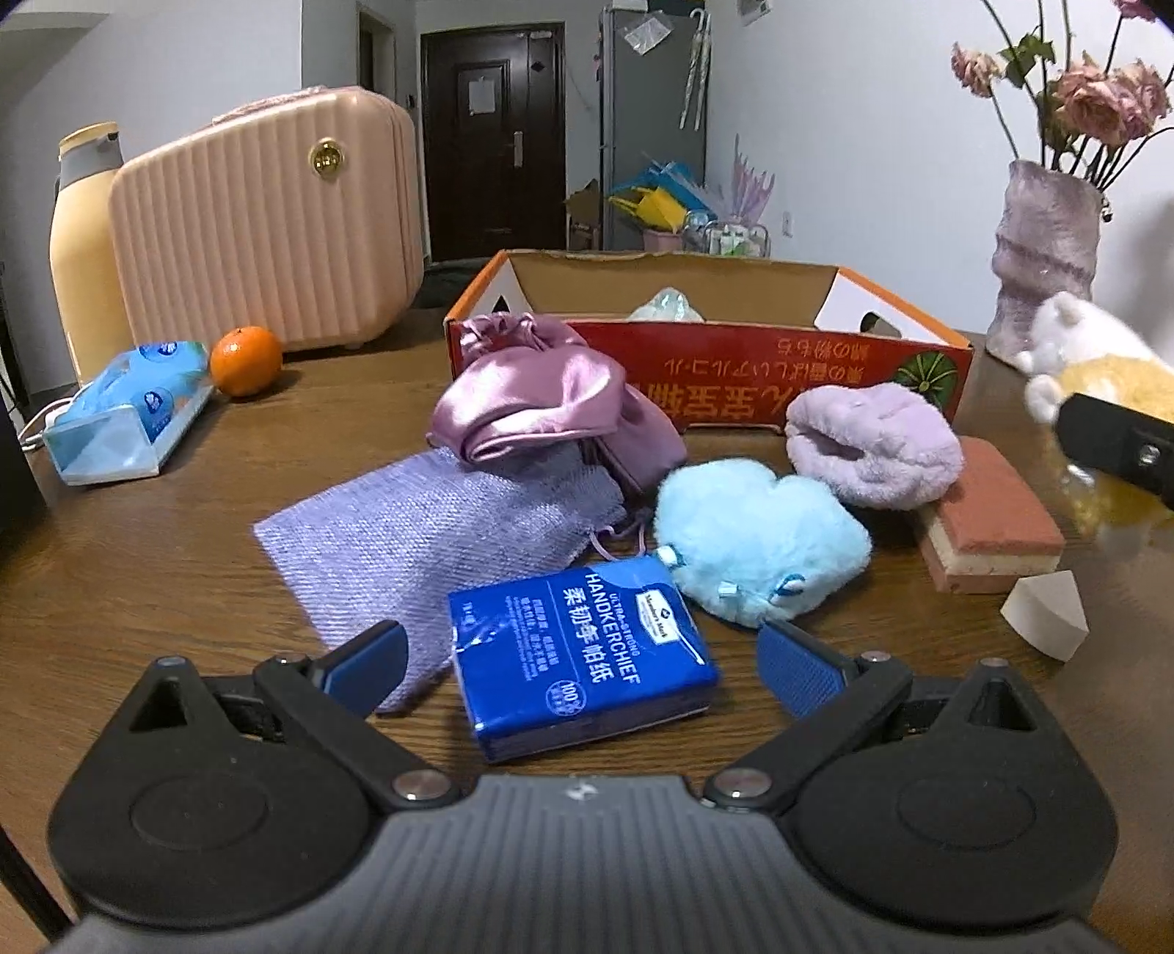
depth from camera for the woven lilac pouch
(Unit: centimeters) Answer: 20
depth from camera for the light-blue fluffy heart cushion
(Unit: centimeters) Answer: 19
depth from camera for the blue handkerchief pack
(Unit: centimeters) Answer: 16
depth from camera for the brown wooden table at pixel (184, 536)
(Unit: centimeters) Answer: 24
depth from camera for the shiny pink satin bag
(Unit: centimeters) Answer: 22
